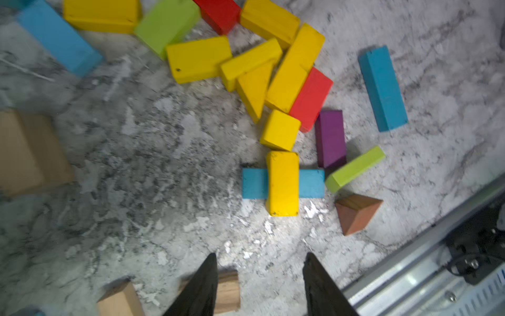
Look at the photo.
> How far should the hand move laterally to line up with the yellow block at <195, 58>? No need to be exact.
From here, 60 mm to the left.
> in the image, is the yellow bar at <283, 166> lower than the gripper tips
No.
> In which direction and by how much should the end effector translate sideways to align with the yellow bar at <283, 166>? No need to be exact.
From here, 24 mm to the right.
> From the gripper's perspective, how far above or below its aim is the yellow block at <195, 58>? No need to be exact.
Jog 94 mm up.
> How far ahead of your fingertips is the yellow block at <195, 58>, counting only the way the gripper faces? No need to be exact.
Looks like 129 mm.
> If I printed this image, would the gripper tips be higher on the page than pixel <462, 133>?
No.
